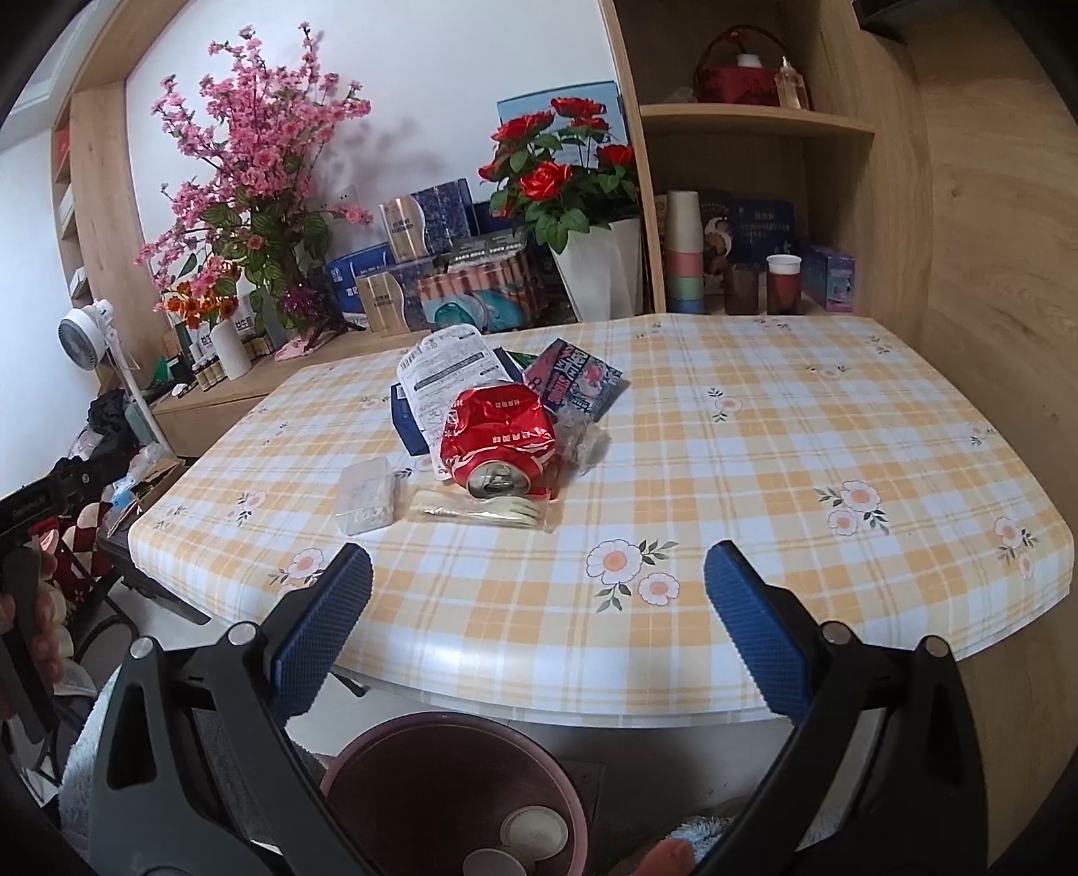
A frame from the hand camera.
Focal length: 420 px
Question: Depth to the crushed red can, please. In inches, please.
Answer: 13.6 inches

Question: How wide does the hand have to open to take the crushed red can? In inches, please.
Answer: 3.9 inches

